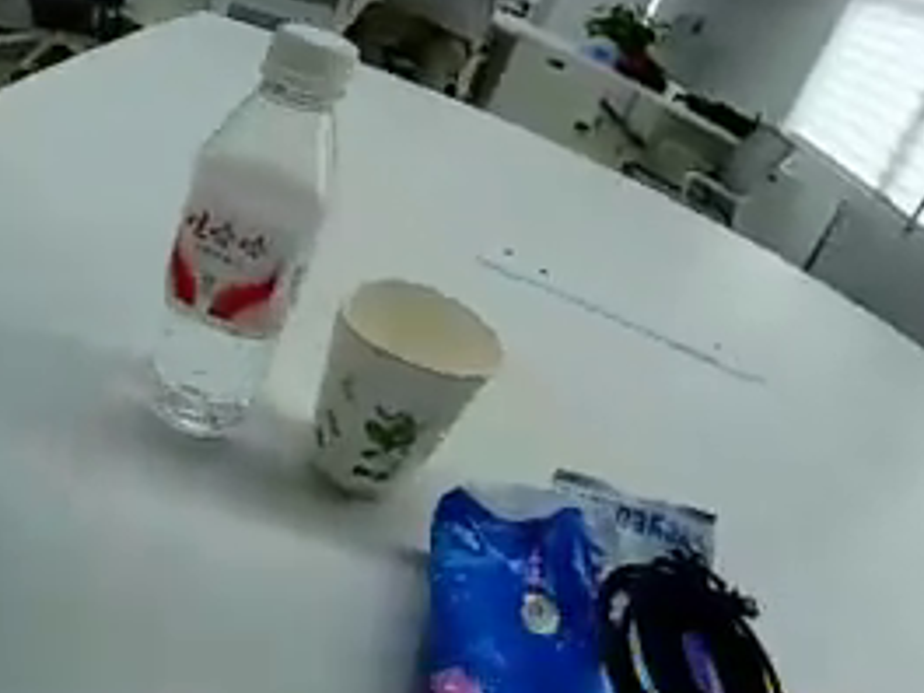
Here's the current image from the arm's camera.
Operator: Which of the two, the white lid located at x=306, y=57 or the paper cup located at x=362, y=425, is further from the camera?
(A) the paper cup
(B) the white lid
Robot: (A)
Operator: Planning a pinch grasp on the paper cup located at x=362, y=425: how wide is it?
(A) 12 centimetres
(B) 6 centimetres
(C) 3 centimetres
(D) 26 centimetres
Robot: (B)
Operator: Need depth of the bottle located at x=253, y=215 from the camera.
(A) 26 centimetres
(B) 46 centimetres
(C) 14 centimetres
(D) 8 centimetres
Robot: (A)
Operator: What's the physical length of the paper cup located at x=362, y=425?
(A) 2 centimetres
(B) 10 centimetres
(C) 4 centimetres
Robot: (B)
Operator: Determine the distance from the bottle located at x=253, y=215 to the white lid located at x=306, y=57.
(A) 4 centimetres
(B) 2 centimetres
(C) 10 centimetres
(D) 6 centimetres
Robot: (D)
